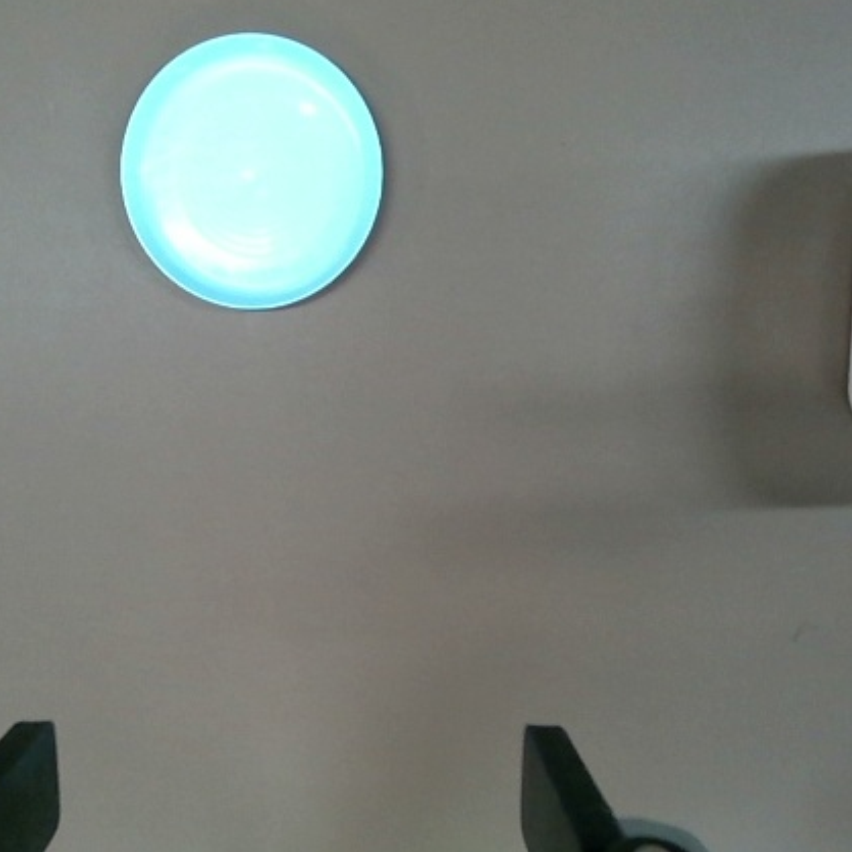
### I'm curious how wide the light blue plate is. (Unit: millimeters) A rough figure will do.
186mm

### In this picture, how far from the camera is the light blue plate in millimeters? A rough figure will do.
560mm

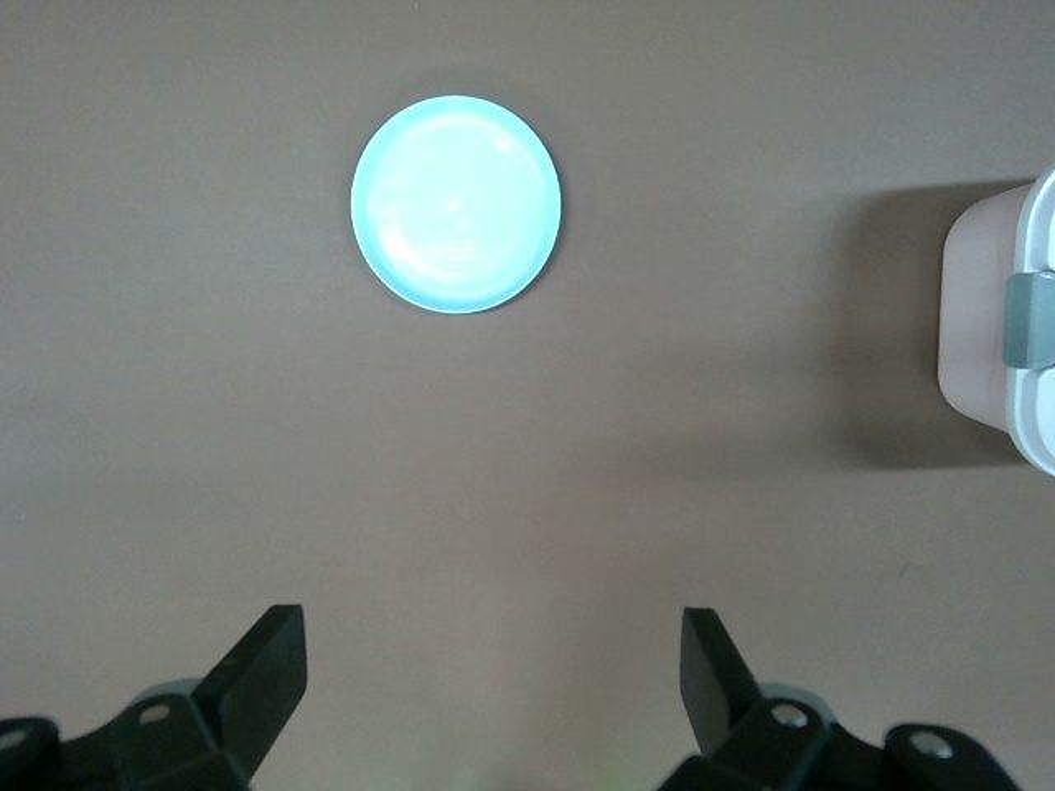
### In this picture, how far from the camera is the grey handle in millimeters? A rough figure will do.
423mm

